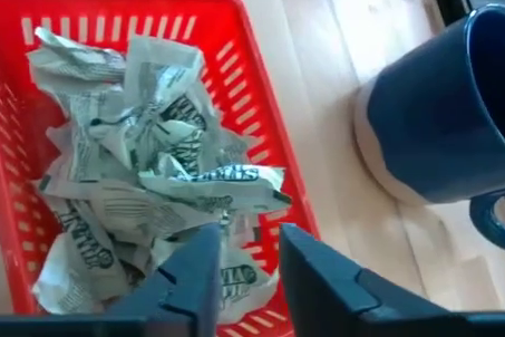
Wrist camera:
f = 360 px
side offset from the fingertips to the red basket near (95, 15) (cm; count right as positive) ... -6.3
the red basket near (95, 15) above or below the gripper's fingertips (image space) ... above
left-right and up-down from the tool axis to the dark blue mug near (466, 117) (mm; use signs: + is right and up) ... [112, 22]
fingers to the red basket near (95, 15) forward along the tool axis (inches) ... 2.6
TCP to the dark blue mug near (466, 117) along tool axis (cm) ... 8.6
